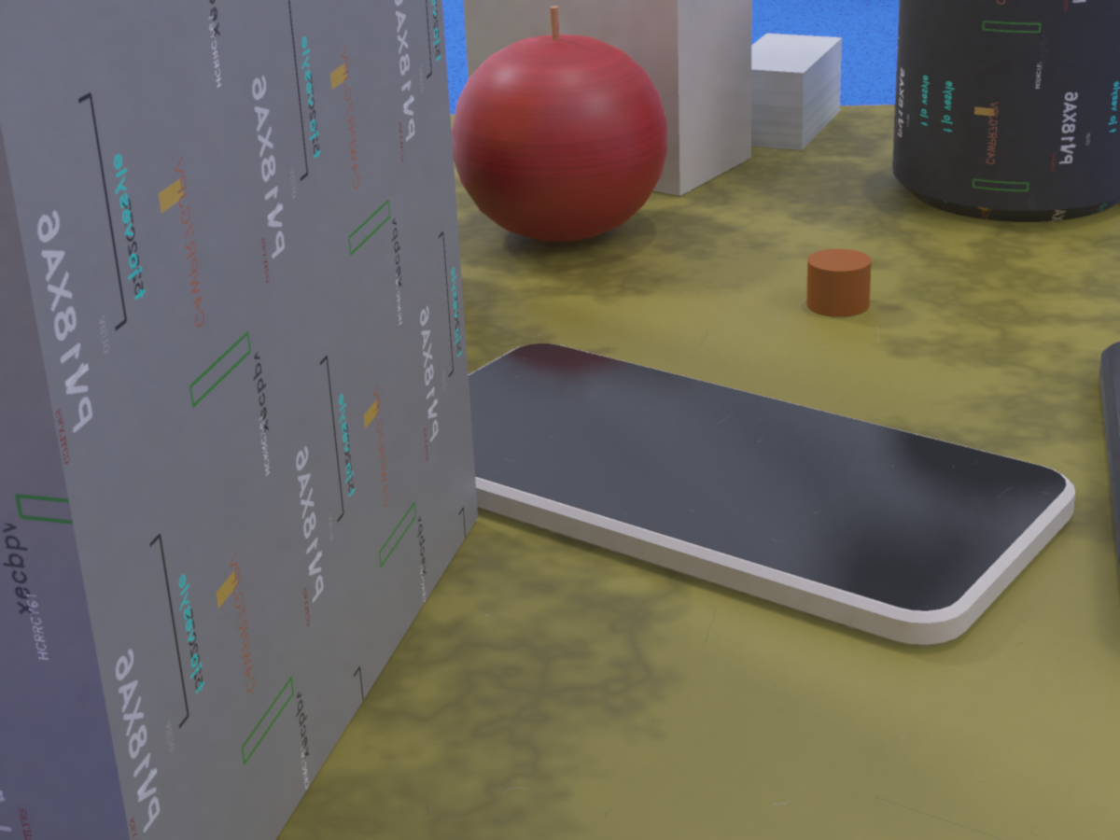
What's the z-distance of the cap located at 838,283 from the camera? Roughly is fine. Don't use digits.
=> fifty-one centimetres
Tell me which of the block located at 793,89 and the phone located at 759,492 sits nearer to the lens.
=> the phone
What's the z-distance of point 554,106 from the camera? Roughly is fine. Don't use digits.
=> fifty-four centimetres
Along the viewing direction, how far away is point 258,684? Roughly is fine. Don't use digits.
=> thirty centimetres
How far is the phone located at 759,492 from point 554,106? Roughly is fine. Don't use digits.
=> eighteen centimetres
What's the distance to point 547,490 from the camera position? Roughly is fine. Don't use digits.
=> forty-one centimetres
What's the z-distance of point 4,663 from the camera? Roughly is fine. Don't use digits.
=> twenty-five centimetres
